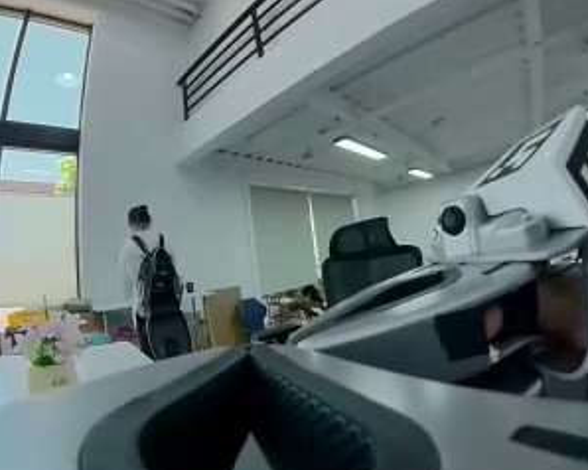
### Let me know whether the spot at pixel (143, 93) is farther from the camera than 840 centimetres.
No.

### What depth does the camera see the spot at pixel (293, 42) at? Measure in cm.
229.3 centimetres.

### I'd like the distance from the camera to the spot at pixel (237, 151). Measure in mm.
4294 millimetres.

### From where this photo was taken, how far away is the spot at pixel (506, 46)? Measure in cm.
226.8 centimetres.

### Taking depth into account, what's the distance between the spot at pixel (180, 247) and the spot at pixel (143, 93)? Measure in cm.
216.2 centimetres.

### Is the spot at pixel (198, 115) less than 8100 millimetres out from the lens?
Yes.

